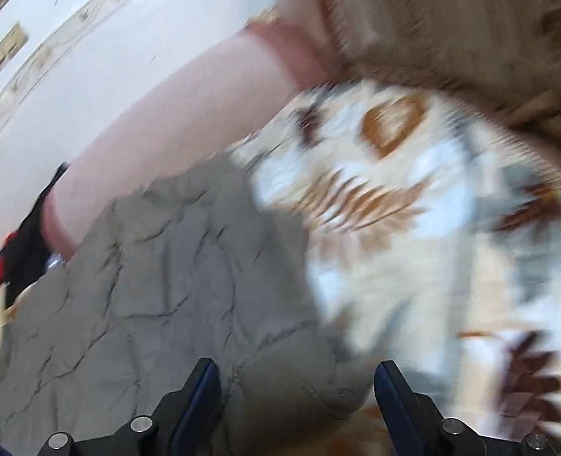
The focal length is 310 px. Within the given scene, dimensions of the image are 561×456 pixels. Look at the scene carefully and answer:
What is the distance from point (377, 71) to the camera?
1.559 feet

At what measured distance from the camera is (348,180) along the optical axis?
305mm

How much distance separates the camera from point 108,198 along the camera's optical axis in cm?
58.6

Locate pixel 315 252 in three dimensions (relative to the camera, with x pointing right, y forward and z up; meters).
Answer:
(0.031, 0.265, -0.021)

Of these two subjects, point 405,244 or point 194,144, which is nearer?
point 405,244

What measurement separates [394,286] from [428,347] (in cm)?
5.4

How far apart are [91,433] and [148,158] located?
549mm

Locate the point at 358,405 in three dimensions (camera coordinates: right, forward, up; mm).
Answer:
(40, 132, -89)

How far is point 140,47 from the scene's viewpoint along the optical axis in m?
0.699

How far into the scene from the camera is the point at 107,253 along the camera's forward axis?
24.0 cm

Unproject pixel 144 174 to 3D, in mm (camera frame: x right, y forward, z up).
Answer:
(-281, 590, 121)

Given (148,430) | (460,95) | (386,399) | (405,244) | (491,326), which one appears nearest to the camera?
(148,430)

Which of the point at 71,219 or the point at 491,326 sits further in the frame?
the point at 71,219

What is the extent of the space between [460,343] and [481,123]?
0.267 meters

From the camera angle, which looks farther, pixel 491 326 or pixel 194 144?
pixel 194 144

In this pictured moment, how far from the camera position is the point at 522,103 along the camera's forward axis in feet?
0.772

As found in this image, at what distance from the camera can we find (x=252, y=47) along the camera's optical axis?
0.585m

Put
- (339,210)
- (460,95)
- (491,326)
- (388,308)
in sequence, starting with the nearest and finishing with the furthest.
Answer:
(491,326)
(388,308)
(339,210)
(460,95)

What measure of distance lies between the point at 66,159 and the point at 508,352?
3.508ft

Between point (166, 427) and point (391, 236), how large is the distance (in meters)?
0.214

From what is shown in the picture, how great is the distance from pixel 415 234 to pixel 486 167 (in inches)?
3.88

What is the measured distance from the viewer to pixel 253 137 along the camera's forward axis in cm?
57.7

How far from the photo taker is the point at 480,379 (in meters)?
0.119
